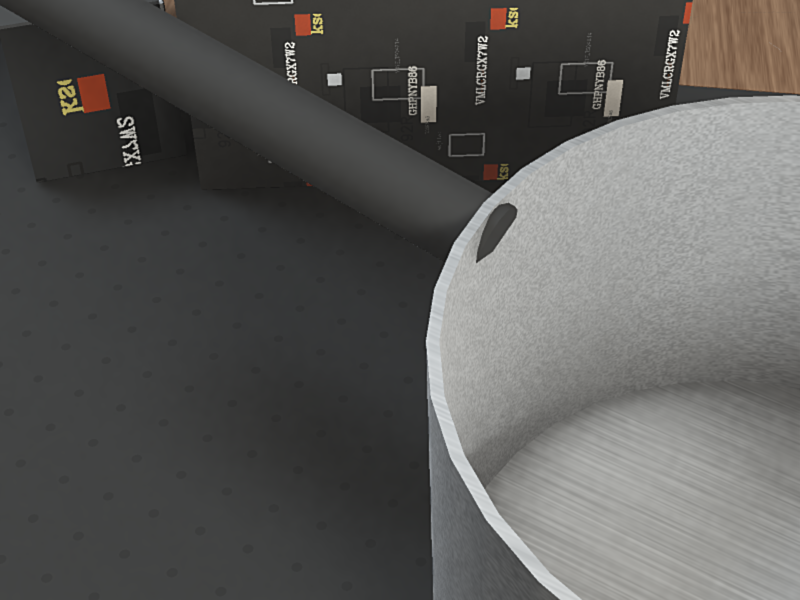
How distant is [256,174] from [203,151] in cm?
2.3

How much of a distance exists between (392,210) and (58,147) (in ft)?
0.735

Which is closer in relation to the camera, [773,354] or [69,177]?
[773,354]

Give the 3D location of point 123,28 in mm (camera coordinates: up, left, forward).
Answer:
(75, 76, 363)

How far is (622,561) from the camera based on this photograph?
0.390 metres

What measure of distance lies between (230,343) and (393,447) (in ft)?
0.244

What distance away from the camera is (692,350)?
432 mm

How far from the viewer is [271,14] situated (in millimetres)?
470

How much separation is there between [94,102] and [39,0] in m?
0.140

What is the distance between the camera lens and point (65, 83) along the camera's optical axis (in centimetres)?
50.1

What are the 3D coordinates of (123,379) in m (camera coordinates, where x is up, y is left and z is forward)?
(-0.027, 0.094, 0.450)

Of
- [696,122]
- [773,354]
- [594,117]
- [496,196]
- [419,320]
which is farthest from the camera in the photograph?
[594,117]

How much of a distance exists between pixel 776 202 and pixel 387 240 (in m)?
0.160

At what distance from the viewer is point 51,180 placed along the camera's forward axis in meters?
0.530

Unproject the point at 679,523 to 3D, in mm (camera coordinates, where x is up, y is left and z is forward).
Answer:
(-68, -85, 400)

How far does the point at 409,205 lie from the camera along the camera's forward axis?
33.9 centimetres

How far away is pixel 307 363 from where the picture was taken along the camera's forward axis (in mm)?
455

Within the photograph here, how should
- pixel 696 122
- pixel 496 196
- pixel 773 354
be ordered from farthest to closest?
pixel 773 354 → pixel 696 122 → pixel 496 196

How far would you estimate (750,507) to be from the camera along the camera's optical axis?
1.326 feet

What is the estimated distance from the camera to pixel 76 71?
499 mm

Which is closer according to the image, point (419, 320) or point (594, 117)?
point (419, 320)

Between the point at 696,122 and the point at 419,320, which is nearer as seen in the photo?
the point at 696,122
